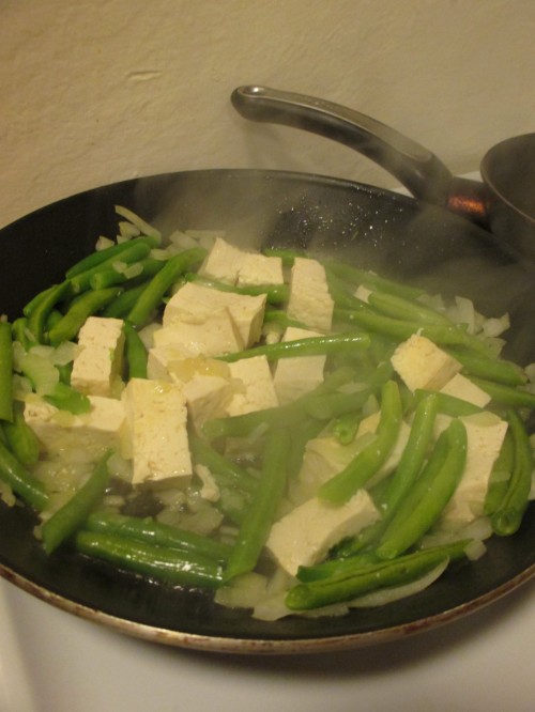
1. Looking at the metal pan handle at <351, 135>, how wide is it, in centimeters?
It measures about 2.1 centimeters.
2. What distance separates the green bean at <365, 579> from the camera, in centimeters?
42.6 centimeters, roughly.
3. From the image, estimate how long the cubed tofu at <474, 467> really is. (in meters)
Roughly 0.056 meters.
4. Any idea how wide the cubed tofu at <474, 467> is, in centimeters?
Maybe 3.2 centimeters.
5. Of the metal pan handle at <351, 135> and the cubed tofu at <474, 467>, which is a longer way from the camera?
The metal pan handle is more distant.
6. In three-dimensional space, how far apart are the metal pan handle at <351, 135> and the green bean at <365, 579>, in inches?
About 11.0 inches, straight-line.
